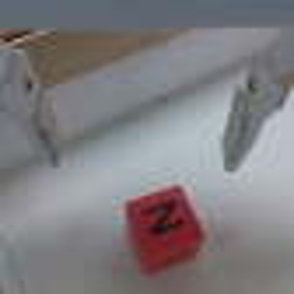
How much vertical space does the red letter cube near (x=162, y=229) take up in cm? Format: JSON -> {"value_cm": 3.5}
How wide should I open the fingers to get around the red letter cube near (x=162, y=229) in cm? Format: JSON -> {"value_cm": 3.5}
